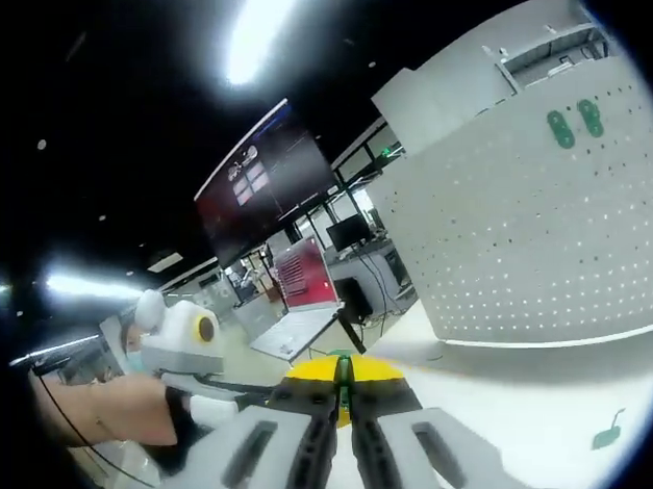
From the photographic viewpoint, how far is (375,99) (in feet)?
8.474

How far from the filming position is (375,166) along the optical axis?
4030mm

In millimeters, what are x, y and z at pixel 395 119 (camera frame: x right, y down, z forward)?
(890, -1699, 2513)

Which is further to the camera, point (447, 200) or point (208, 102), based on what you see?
point (208, 102)

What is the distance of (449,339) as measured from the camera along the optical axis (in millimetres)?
383

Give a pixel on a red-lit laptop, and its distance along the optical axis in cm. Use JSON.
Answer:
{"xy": [297, 299], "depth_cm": 84.3}

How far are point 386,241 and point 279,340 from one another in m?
2.152

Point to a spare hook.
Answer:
(609,434)

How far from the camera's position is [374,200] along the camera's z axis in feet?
1.315

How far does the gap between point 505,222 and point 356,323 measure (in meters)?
2.538

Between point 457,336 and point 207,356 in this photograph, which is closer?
point 207,356

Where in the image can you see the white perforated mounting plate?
(536, 236)

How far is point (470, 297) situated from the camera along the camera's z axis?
30.9 cm

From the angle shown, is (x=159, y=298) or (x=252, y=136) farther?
(x=252, y=136)

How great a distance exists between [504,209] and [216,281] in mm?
5798

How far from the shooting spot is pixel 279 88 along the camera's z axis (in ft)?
6.372

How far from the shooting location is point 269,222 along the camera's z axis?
0.689 meters

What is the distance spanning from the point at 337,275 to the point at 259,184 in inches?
92.21

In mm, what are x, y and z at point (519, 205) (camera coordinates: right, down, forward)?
(239, -52, 194)

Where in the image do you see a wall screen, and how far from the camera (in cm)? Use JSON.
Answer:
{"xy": [260, 179], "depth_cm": 66.4}

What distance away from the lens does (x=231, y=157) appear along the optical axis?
2.297 ft
